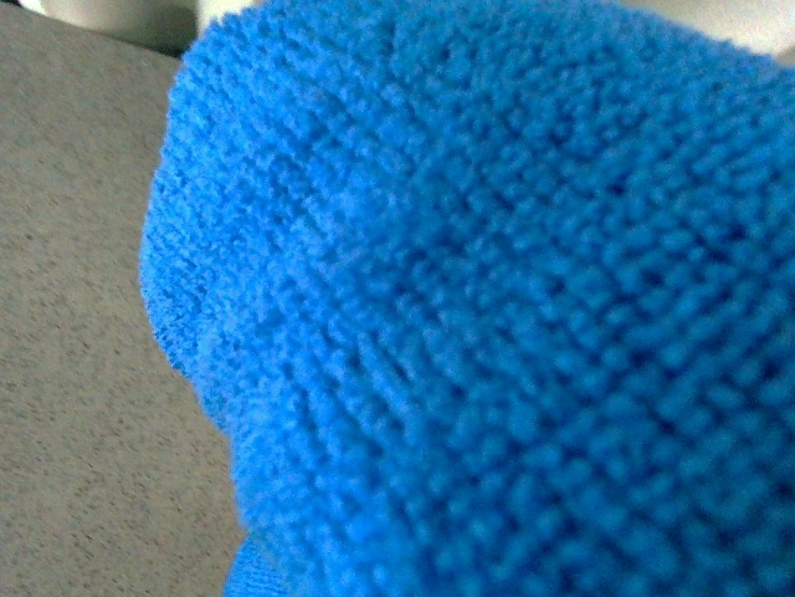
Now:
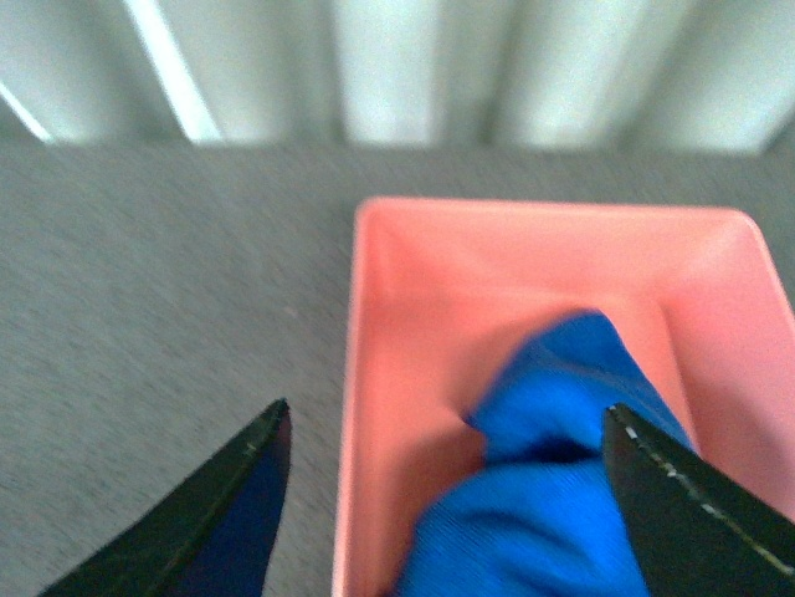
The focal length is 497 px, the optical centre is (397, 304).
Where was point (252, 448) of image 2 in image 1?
on the gripper
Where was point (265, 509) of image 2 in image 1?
on the gripper
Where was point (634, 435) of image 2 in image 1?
on the gripper
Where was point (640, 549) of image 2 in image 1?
on the gripper
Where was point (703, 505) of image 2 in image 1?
on the gripper
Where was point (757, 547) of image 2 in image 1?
on the gripper
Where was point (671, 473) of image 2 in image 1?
on the gripper
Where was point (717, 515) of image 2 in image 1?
on the gripper
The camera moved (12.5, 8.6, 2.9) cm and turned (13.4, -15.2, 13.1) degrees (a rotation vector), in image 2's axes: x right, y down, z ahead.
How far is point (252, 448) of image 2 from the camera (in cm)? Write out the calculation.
Match in image 1: it moves with the camera, so can't triangulate
Depth by eye ≈ 8.2 cm
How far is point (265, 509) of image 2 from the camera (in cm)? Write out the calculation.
Match in image 1: it moves with the camera, so can't triangulate
Depth by eye ≈ 8.5 cm
